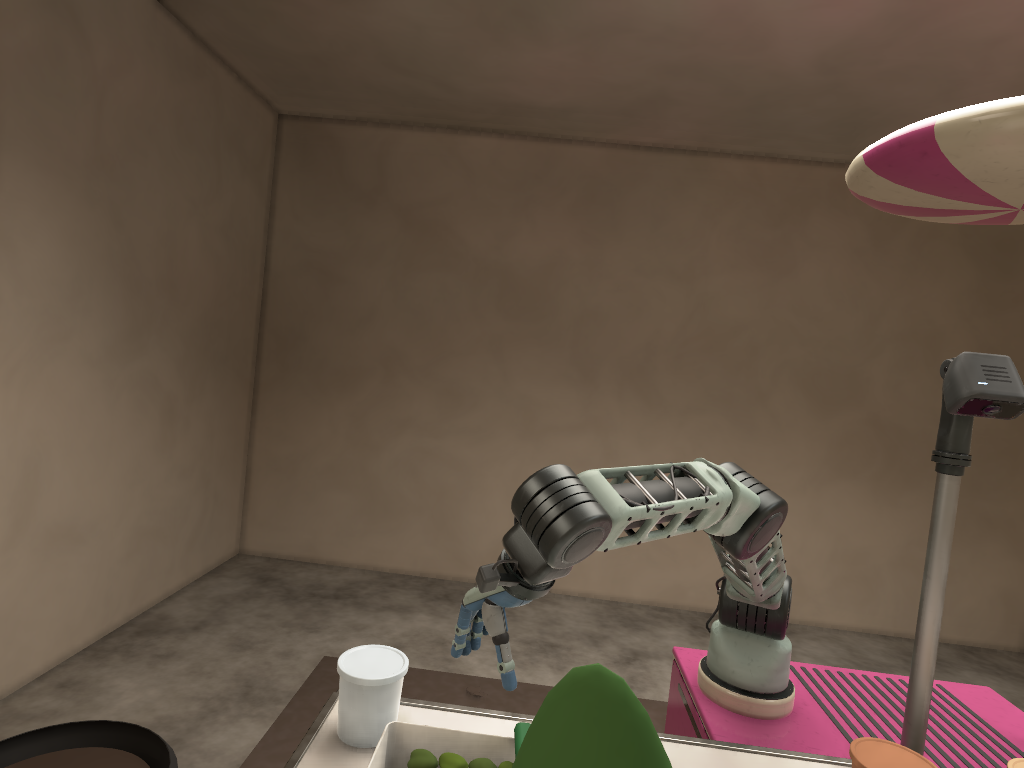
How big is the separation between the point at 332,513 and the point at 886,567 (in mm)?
3040

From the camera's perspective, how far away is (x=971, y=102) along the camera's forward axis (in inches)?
96.45

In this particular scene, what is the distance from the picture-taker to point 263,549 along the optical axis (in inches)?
137.17

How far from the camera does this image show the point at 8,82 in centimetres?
176.4

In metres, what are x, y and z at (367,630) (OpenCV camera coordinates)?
(-0.642, 1.095, 2.721)

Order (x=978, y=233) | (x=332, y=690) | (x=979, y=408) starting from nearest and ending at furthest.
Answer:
(x=979, y=408), (x=332, y=690), (x=978, y=233)

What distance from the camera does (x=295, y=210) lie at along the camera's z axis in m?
3.409

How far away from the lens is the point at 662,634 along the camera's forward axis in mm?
3012

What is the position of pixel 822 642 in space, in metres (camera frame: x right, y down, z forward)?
(1.582, 1.317, 3.123)

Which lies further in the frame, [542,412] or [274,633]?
[542,412]

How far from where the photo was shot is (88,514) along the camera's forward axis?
2.272m

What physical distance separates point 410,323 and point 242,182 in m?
1.093

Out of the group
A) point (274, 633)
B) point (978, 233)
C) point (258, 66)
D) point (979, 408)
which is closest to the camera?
point (979, 408)

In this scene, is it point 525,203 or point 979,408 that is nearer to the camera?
point 979,408

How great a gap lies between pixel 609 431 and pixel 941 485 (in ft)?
7.892

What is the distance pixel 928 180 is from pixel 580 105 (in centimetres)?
203.8

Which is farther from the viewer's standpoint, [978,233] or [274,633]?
[978,233]

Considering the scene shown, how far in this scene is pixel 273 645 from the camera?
250.2 centimetres

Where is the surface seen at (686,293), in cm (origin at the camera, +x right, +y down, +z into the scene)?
(94.1, -48.8, 330.5)

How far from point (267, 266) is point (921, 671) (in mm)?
3370

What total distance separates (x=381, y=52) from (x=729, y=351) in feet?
7.309

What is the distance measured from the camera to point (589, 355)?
3.345 meters

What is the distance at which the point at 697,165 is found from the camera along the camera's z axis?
3279 mm
